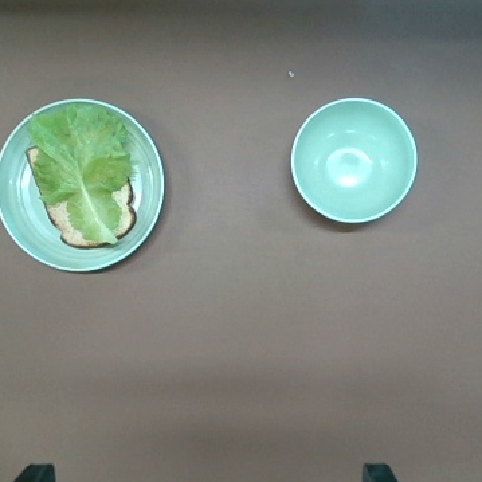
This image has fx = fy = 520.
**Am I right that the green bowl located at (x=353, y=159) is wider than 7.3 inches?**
no

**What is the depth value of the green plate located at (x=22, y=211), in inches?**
around 24.2 inches

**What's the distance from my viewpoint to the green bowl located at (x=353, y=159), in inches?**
around 23.7 inches

